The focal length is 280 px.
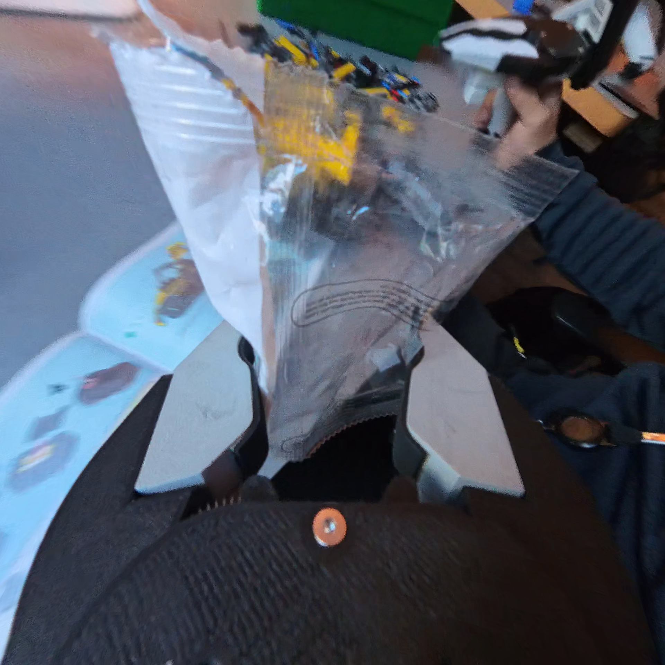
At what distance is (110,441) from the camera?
0.223 ft

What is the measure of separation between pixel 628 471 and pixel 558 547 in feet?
0.847

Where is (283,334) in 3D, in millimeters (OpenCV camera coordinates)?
(-14, 0, 82)

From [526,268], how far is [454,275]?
170.0 centimetres

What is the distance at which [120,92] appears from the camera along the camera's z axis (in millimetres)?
276

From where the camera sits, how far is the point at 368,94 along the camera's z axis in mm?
383

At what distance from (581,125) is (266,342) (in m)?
0.748

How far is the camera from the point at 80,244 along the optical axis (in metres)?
0.212

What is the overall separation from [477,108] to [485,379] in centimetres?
60.1

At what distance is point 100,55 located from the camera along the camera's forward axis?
28.6 cm

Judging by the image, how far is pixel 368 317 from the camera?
9.0 centimetres

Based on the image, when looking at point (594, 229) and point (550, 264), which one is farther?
point (550, 264)

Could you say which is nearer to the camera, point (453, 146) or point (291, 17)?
point (453, 146)

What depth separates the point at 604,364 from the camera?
0.447 m

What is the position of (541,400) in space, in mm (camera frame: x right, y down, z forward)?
(221, 72, 295)

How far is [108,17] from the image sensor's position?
308 millimetres

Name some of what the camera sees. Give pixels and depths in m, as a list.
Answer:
- illustrated booklet (144, 287): 0.193 m

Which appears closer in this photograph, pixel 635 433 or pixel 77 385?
pixel 77 385
